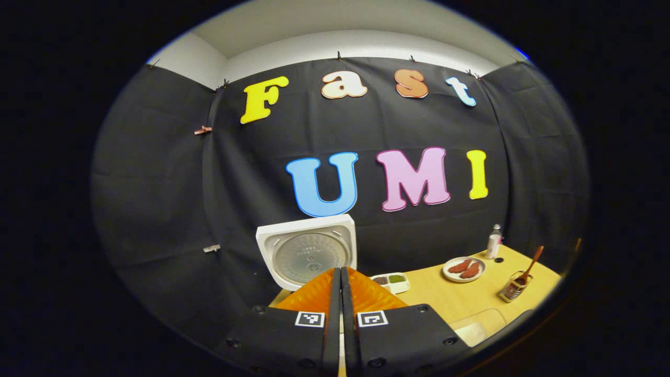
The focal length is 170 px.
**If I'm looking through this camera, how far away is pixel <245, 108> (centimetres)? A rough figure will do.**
About 76 centimetres from the camera.

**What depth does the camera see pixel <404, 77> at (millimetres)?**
670 millimetres from the camera.

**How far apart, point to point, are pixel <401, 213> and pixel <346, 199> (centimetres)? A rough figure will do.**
Somewhere around 26 centimetres.

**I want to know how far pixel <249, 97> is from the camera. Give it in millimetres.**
Maybe 752 millimetres.

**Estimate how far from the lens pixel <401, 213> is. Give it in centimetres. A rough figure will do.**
71 centimetres from the camera.

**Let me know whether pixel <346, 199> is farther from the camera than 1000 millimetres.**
Nope.

